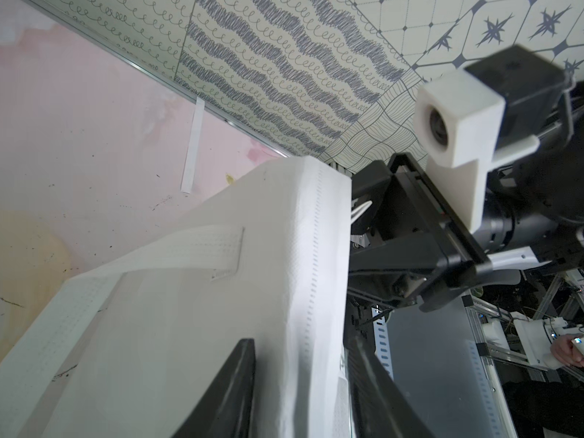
From the lens, the surface at (228, 411) is about 69 millimetres away.
The surface at (357, 163) is more remote from the camera than the surface at (317, 71) by 183 millimetres.
From where the picture was taken, the surface at (450, 107) is about 99 millimetres away.
In the real scene, the surface at (492, 66) and the surface at (237, 353) are separated by 148 millimetres, point to point.
